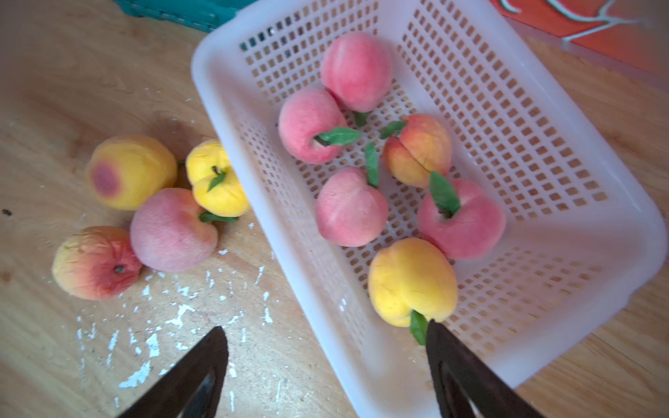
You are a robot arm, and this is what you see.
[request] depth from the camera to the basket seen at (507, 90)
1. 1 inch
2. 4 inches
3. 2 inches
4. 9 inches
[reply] 4
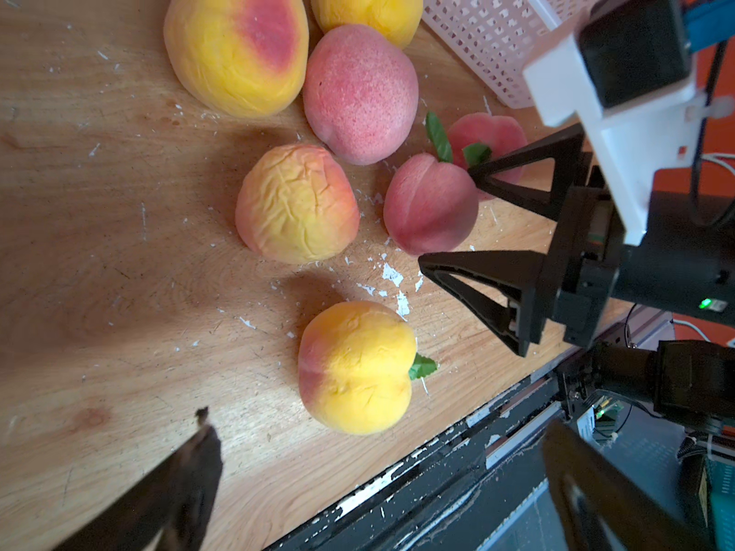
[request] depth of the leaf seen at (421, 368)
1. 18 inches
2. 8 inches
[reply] 2
